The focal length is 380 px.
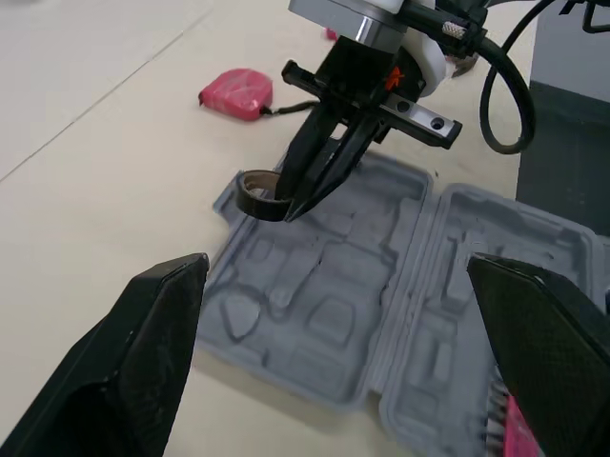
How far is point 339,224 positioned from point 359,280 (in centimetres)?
4.7

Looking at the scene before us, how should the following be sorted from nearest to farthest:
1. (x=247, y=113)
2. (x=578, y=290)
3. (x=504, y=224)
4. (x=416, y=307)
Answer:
(x=578, y=290) → (x=416, y=307) → (x=504, y=224) → (x=247, y=113)

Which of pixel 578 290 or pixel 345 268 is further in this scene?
pixel 345 268

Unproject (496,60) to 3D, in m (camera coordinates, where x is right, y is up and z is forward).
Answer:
(0.073, 0.067, 0.147)

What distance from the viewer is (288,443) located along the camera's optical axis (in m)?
0.20

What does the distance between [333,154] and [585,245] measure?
21.1cm

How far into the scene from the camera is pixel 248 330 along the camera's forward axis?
23.0 centimetres

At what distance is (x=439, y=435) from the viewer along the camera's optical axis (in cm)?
20.5

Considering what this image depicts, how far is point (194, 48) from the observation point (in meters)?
0.43

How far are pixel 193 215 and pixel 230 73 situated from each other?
173 millimetres

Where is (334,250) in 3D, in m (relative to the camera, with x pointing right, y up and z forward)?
(0.018, -0.015, 0.270)

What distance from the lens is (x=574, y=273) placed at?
0.891 ft

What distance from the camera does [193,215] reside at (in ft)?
0.95

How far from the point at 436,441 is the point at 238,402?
0.358 ft

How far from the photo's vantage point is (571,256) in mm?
280

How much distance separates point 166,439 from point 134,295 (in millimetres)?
29

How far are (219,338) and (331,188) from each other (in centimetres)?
11.1

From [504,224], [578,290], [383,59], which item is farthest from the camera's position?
[504,224]

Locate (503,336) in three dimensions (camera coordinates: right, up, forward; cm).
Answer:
(4.4, -2.4, 8.5)

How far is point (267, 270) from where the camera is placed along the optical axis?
0.834 ft

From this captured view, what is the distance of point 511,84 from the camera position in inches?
6.33

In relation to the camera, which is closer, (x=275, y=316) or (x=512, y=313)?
(x=512, y=313)

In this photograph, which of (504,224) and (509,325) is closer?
(509,325)
